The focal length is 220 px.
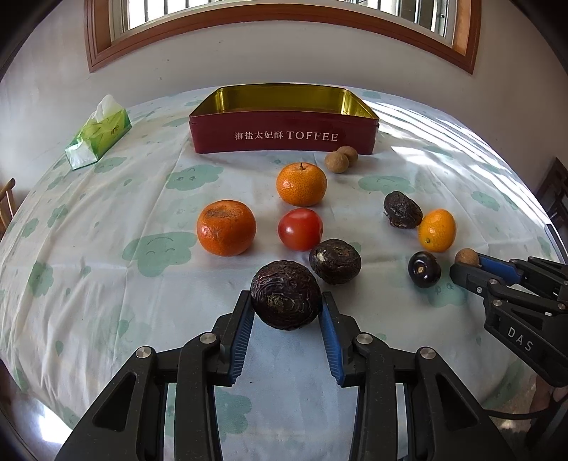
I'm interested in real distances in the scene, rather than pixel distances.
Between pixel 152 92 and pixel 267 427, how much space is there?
3.040 feet

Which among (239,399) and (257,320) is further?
(257,320)

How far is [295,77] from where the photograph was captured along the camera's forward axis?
0.581 m

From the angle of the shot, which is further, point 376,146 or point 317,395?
point 376,146

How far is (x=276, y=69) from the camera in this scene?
0.558 metres

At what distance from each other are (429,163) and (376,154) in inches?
3.57

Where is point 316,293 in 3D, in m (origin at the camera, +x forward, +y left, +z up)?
(0.108, -0.016, -0.028)

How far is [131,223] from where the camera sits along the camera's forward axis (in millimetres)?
173

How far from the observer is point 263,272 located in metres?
0.111

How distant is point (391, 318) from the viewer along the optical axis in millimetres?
127

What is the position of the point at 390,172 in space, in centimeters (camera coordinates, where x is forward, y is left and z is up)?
(23.2, -12.5, 8.0)

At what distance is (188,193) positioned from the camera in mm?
199

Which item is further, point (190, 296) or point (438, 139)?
point (438, 139)

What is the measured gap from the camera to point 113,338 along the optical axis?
0.353 ft

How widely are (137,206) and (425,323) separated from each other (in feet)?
0.910

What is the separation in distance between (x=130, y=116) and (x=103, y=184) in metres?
0.374

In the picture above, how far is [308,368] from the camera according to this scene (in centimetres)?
10.9

